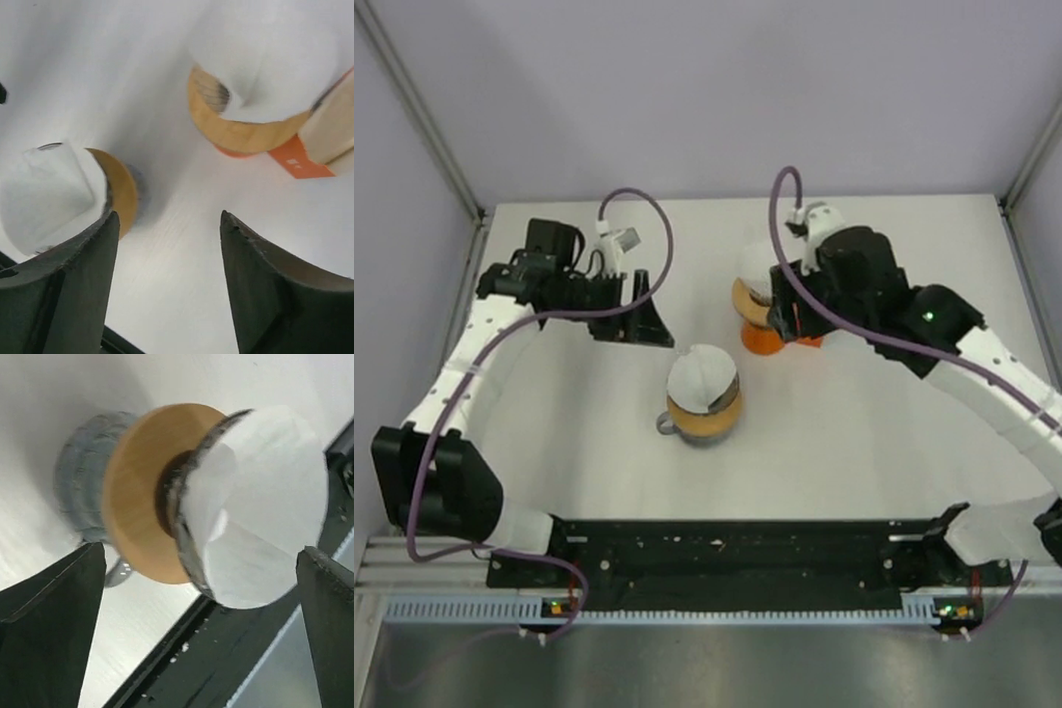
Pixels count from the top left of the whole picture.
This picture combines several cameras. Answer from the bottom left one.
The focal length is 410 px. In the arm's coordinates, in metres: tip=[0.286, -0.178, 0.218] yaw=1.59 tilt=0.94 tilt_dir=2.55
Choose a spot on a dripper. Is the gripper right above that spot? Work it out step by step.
Dripper: pixel (144, 489)
Where the gripper would land: (36, 501)
Offset right in the picture ≈ 0.034 m
Offset up in the picture ≈ 0.015 m
Picture right, in the arm's axes = (cos(yaw), sin(yaw)) = (cos(1.59), sin(1.59)) = (-0.019, 1.000)
Picture up, in the arm's axes = (-sin(yaw), cos(yaw)) = (-1.000, -0.019)
Move = offset right * picture right + offset up * picture up = 0.034 * (-0.019, 1.000) + 0.015 * (-1.000, -0.019) = (-0.016, 0.034) m
New position = tip + move = (0.286, -0.178) + (-0.016, 0.034) = (0.270, -0.144) m
Length of the move = sqrt((-0.016)^2 + 0.034^2) = 0.038 m
Lined up (within 0.02 m)? 0.038 >= 0.02, so no
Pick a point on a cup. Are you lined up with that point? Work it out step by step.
Cup: pixel (82, 473)
Where the gripper would land: (36, 501)
Offset right in the picture ≈ 0.020 m
Offset up in the picture ≈ 0.023 m
Picture right, in the arm's axes = (cos(yaw), sin(yaw)) = (cos(1.59), sin(1.59)) = (-0.019, 1.000)
Picture up, in the arm's axes = (-sin(yaw), cos(yaw)) = (-1.000, -0.019)
Move = offset right * picture right + offset up * picture up = 0.020 * (-0.019, 1.000) + 0.023 * (-1.000, -0.019) = (-0.023, 0.020) m
New position = tip + move = (0.286, -0.178) + (-0.023, 0.020) = (0.263, -0.158) m
Length of the move = sqrt((-0.023)^2 + 0.020^2) = 0.030 m
Lined up (within 0.02 m)? 0.030 >= 0.02, so no
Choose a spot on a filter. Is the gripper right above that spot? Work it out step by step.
Filter: pixel (259, 499)
Where the gripper would land: (36, 501)
Offset right in the picture ≈ 0.061 m
Offset up in the picture ≈ 0.013 m
Picture right, in the arm's axes = (cos(yaw), sin(yaw)) = (cos(1.59), sin(1.59)) = (-0.019, 1.000)
Picture up, in the arm's axes = (-sin(yaw), cos(yaw)) = (-1.000, -0.019)
Move = offset right * picture right + offset up * picture up = 0.061 * (-0.019, 1.000) + 0.013 * (-1.000, -0.019) = (-0.014, 0.061) m
New position = tip + move = (0.286, -0.178) + (-0.014, 0.061) = (0.272, -0.117) m
Length of the move = sqrt((-0.014)^2 + 0.061^2) = 0.063 m
Lined up (within 0.02 m)? 0.063 >= 0.02, so no
